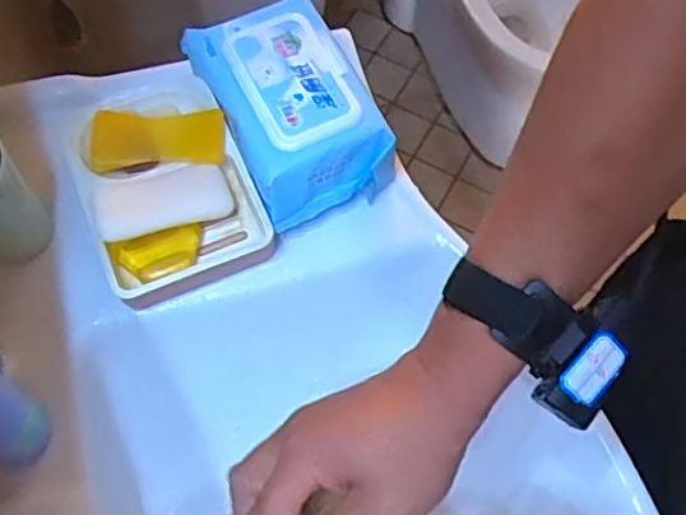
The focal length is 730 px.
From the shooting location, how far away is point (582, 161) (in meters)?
0.335

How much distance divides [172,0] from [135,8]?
0.343 metres

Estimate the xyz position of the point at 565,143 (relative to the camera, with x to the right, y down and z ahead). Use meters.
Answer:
(0.102, -0.052, 0.337)

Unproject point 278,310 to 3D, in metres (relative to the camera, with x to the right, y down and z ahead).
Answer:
(-0.053, 0.043, 0.601)

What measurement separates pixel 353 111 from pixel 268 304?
0.551 ft

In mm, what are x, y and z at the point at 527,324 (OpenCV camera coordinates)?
(87, 32, 348)

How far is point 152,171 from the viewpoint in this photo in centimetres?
57.9

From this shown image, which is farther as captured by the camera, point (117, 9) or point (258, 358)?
point (117, 9)

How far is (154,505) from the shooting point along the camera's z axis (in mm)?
613

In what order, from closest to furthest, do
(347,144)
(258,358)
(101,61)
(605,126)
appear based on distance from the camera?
(605,126) → (347,144) → (258,358) → (101,61)

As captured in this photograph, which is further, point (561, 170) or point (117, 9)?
point (117, 9)

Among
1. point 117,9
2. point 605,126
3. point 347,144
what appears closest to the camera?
point 605,126

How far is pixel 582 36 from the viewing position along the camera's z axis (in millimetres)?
338

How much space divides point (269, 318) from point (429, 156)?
1069mm

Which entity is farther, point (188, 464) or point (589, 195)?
point (188, 464)

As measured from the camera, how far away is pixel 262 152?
557 millimetres

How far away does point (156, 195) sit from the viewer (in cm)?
57.1

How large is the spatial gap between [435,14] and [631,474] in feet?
3.956

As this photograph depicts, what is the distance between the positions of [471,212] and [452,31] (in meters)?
0.383

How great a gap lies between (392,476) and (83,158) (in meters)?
0.383

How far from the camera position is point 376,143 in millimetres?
565

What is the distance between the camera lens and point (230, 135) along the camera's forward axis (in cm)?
58.5

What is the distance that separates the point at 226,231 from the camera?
1.920 ft
